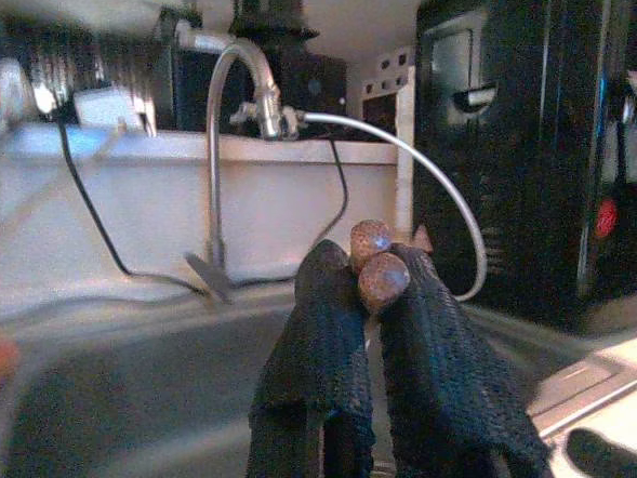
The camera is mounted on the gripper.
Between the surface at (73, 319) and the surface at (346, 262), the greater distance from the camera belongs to the surface at (73, 319).
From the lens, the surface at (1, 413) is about fourteen inches away.
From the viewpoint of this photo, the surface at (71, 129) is twenty inches away.
